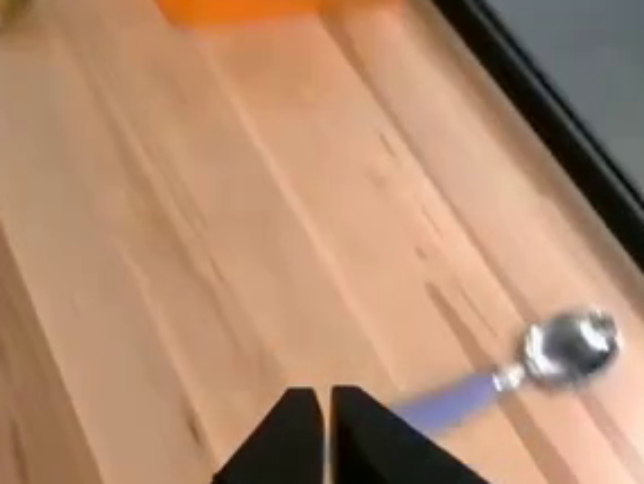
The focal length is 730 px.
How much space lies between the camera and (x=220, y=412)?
0.955 ft

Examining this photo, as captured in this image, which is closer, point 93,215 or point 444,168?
point 93,215

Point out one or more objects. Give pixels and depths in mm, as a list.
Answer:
- purple-handled spoon (514, 374): 353 mm

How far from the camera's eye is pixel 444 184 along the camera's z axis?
1.358 feet

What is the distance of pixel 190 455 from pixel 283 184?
151 mm

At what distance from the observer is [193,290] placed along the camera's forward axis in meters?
0.319

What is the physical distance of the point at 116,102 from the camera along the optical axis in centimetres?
36.6

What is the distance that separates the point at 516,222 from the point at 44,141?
252mm

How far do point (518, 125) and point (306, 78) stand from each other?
0.137 m

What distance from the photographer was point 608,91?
2.168 m

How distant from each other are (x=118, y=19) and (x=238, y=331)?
196 mm

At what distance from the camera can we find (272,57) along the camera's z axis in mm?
425

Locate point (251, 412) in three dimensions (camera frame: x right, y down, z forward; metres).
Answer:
(-0.029, 0.070, 0.296)

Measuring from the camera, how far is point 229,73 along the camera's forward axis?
406mm

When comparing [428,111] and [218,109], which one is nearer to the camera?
[218,109]

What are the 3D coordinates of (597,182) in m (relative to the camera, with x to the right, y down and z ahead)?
(0.158, -0.034, 0.442)

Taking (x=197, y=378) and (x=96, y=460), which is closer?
(x=96, y=460)

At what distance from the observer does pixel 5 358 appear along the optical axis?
0.272m
